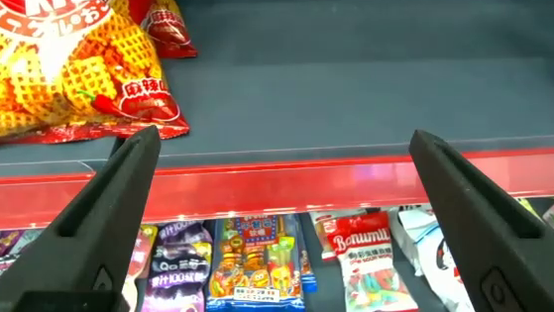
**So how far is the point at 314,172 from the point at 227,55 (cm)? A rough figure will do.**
About 18 centimetres apart.

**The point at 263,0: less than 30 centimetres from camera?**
no

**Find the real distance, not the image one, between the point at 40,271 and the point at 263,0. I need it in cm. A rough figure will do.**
Best guess: 46 centimetres.

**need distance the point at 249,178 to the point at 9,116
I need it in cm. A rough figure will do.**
The distance is about 18 centimetres.

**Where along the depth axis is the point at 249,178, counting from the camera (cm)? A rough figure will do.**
Depth: 24 centimetres.

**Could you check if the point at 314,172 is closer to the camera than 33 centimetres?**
yes

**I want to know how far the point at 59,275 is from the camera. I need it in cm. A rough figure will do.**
The point at 59,275 sits about 6 centimetres away.

